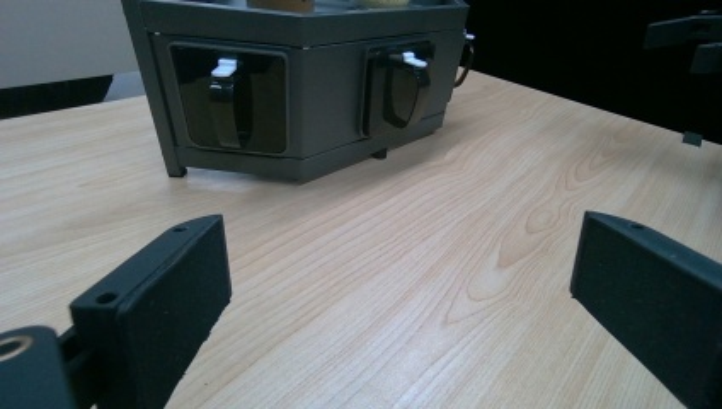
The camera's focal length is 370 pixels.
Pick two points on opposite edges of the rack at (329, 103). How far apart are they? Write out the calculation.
Physical size ≈ 33.9 cm
Edge pixels: (147, 91), (452, 91)
Size in pixels = 452 - 147 = 305 px
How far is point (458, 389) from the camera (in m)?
0.212
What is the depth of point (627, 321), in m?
0.083
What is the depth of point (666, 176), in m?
0.484
